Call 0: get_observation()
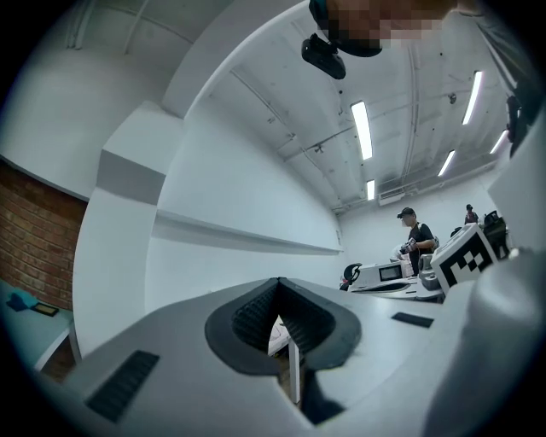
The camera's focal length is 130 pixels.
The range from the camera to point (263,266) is 1.40 metres.
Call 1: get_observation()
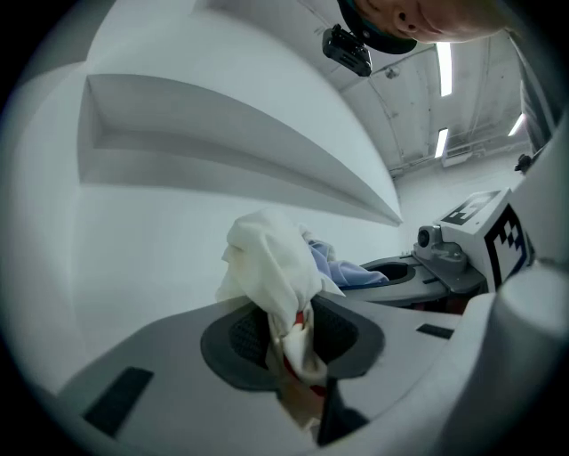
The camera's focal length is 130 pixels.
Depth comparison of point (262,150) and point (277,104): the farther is point (262,150).
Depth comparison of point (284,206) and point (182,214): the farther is point (284,206).
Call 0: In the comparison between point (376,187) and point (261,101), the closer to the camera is point (261,101).
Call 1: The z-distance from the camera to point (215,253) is 0.28 metres.
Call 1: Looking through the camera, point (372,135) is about 1.96 metres away.
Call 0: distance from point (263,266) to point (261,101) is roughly 2.13 metres
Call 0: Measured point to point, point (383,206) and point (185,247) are 5.60 metres apart.
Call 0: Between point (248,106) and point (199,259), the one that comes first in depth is point (199,259).
